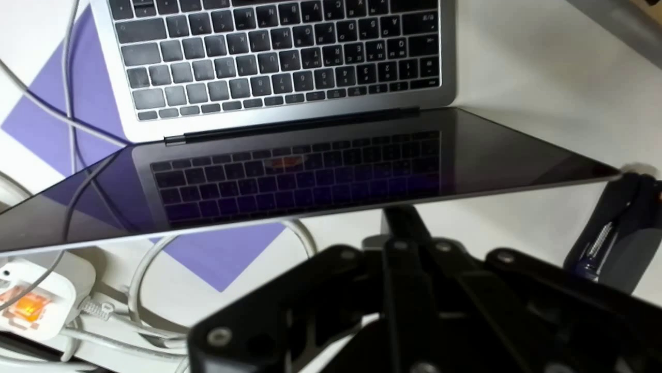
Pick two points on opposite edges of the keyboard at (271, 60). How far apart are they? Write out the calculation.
Physical span: about 27.8 cm
Endpoints: (122, 60), (440, 60)
Span in pixels = 440 - 122 = 318 px
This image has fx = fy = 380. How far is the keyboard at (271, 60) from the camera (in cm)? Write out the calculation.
Distance = focal length * physical span / span in pixels = 380 * 27.8 / 318 = 33.2 cm
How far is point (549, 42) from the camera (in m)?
0.352
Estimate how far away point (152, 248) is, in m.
0.390
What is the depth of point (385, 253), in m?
0.124
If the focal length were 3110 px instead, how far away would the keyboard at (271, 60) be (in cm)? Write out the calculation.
Distance = focal length * physical span / span in pixels = 3110 * 27.8 / 318 = 271.9 cm
